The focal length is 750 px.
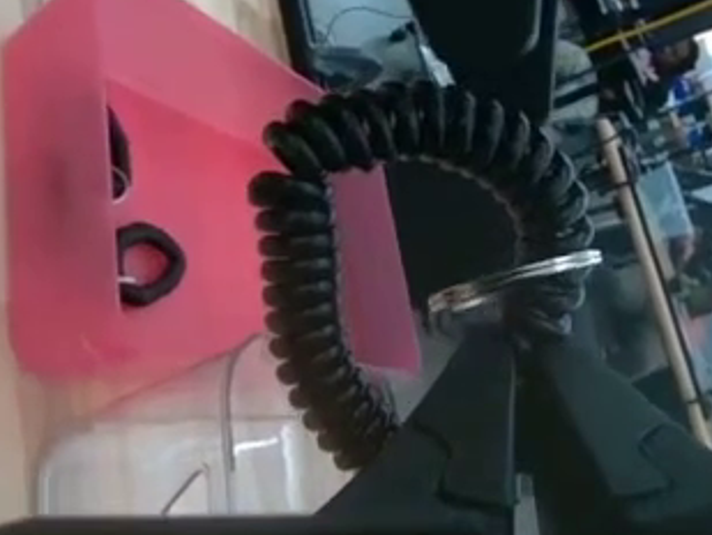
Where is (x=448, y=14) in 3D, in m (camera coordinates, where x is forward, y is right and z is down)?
(0.084, 0.011, -0.029)

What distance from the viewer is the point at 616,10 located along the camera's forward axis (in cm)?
285.7

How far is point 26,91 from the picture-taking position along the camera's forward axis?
1.128 feet

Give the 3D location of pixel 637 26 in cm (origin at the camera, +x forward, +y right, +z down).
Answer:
(270.8, 107.1, -91.8)

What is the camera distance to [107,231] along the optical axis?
0.295 m

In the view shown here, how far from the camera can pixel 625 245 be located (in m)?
3.388

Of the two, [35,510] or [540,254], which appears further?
[35,510]

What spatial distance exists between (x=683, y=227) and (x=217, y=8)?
263.0cm

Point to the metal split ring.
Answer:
(565,264)

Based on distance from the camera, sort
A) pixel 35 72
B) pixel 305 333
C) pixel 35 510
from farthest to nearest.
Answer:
pixel 35 72 → pixel 35 510 → pixel 305 333

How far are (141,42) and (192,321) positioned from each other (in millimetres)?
149

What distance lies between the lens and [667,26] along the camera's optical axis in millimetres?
2701

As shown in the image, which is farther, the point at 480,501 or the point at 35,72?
the point at 35,72

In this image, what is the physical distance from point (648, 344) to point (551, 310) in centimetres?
340.5

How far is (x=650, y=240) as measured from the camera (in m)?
2.596

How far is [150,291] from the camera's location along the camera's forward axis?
38.7 centimetres

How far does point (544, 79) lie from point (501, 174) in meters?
0.017

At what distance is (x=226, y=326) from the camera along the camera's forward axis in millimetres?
443

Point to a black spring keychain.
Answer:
(379, 181)
